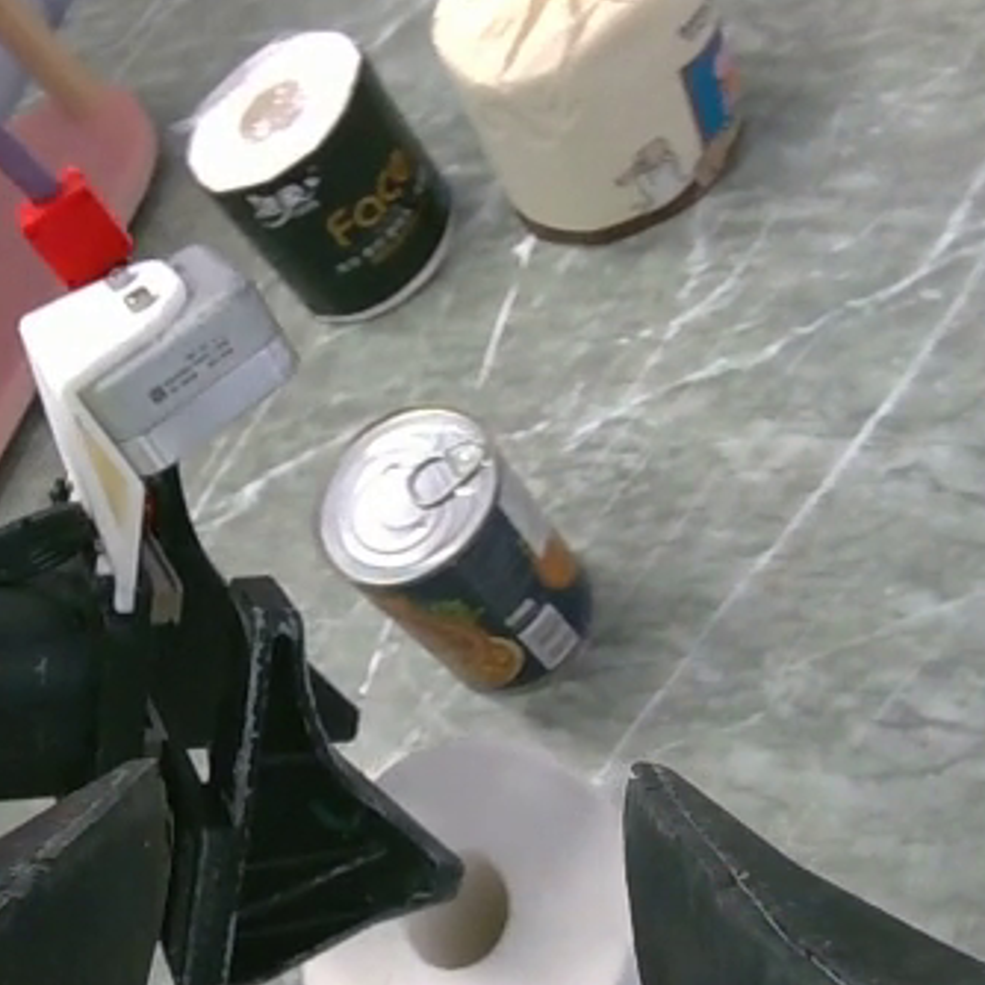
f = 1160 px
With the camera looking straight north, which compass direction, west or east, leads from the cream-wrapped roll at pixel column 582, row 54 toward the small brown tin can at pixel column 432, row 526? west
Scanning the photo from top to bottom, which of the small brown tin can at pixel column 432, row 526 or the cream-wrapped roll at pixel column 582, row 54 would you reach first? the cream-wrapped roll
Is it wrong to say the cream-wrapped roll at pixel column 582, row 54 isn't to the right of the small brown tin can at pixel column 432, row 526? yes
